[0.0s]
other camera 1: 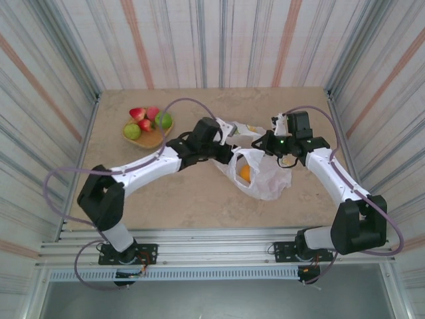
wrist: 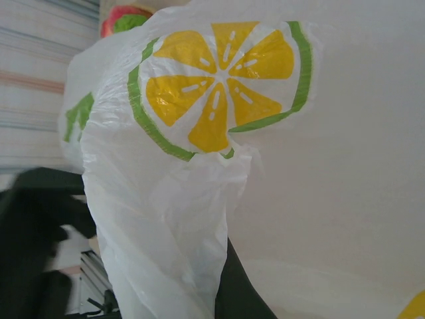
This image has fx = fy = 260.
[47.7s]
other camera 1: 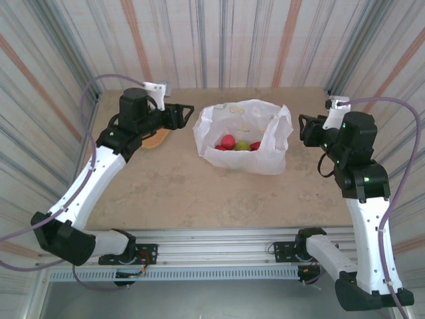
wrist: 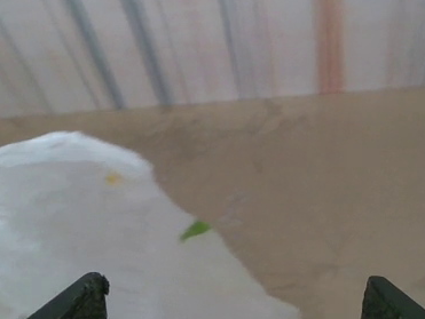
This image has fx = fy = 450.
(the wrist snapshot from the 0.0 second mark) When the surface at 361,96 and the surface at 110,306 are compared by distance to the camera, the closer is the surface at 361,96.
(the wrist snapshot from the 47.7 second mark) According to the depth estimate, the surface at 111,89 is 29.4 inches from the camera.
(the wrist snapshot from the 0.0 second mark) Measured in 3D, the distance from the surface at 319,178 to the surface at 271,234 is 3.2 inches.
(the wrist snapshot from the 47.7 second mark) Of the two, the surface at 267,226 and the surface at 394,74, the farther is the surface at 394,74.
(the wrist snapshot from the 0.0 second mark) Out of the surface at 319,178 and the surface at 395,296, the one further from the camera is the surface at 319,178.
